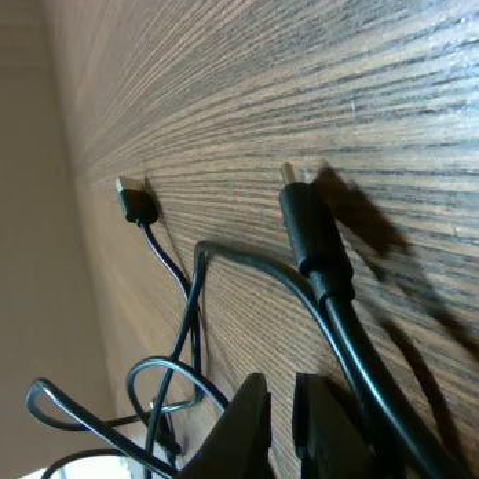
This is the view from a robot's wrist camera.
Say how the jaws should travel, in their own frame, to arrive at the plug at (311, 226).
0.4 centimetres right, then 4.1 centimetres up, then 0.4 centimetres back
